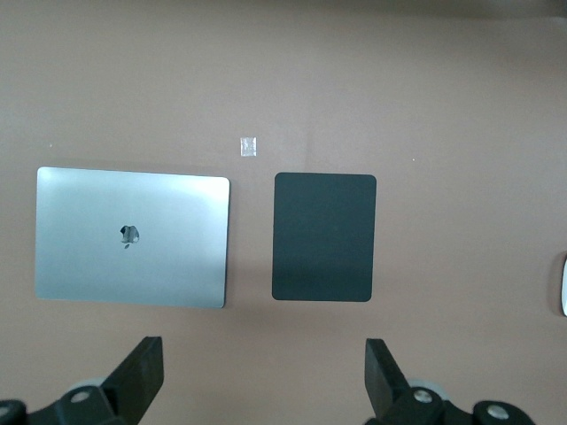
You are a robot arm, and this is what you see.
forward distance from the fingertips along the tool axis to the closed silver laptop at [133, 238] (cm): 38.0
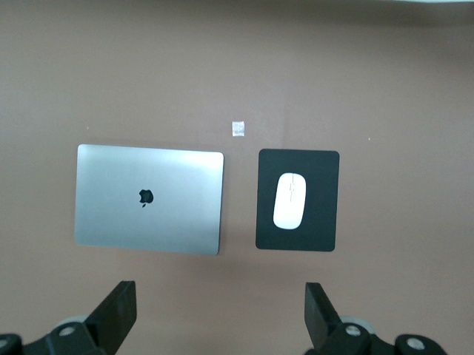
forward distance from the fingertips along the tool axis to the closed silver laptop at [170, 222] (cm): 42.2
